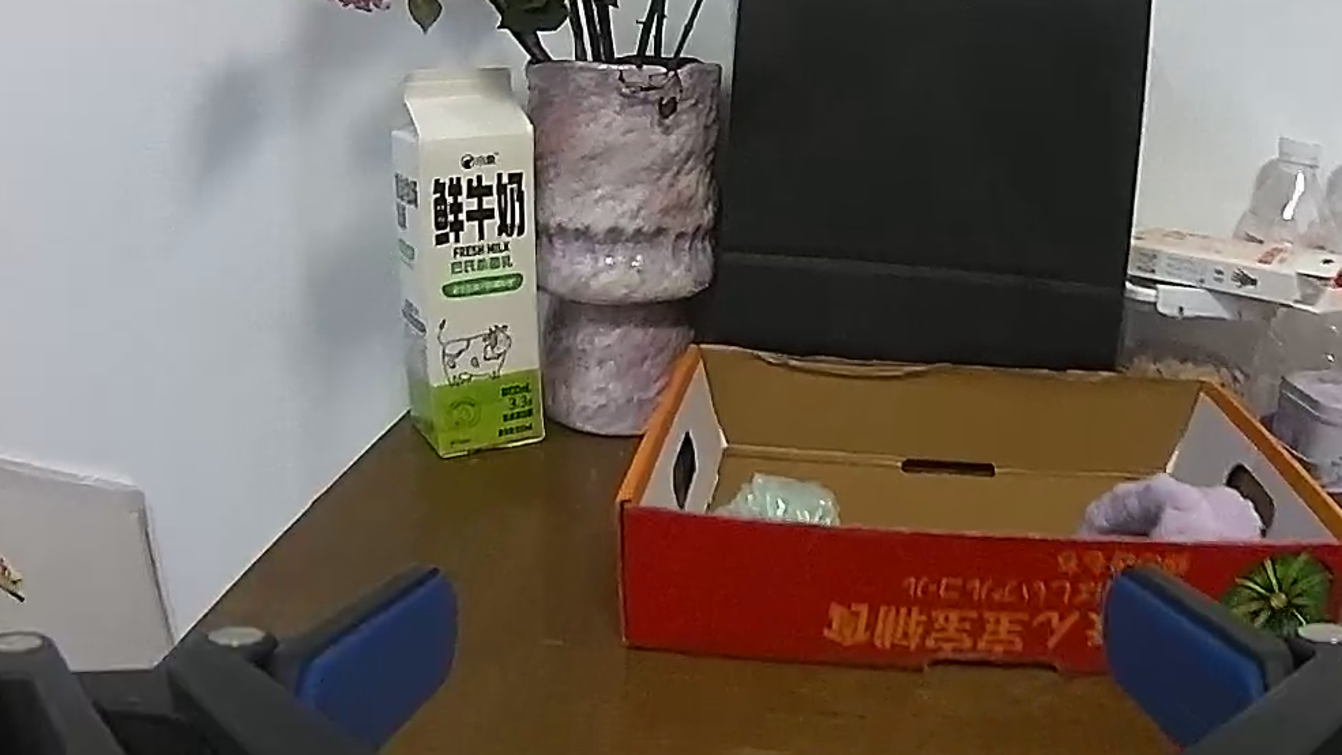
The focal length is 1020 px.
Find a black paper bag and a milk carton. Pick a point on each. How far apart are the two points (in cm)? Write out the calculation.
Black paper bag: at (929, 158), depth ~ 60.1 cm
Milk carton: at (469, 266), depth ~ 58.3 cm
Gap in the image plane ~ 28.1 cm
Depth gap = 60.1 - 58.3 = 1.8 cm
Straight-line distance = sqrt(gap in the image plane**2 + depth gap**2) = sqrt(28.1**2 + 1.8**2) = 28.2 cm
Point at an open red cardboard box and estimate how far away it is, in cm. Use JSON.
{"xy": [985, 620], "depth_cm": 40.7}
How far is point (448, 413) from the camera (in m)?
0.60
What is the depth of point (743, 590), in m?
0.41
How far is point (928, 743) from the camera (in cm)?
37.3
